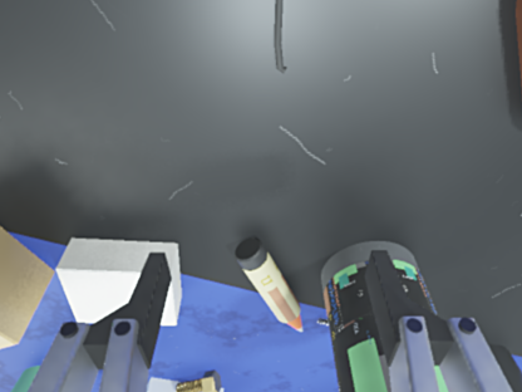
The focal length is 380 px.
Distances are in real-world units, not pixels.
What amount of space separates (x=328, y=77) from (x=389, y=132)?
45 millimetres

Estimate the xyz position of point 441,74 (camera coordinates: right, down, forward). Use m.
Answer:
(0.082, -0.055, 0.169)

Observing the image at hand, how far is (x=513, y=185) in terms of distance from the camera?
0.690ft

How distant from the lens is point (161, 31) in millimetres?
157

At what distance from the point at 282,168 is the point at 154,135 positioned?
0.220ft

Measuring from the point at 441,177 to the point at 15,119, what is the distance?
0.718 ft

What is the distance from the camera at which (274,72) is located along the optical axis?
168mm

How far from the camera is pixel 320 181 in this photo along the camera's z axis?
208 millimetres

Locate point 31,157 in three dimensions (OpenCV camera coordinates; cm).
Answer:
(-11.7, -1.9, 19.7)

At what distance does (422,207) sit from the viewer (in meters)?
0.221

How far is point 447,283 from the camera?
0.268 m

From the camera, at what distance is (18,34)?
158 mm

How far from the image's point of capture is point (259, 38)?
0.520ft

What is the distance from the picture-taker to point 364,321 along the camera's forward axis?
0.664 ft

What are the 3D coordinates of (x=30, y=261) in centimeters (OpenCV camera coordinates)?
(-14.2, 4.1, 23.9)
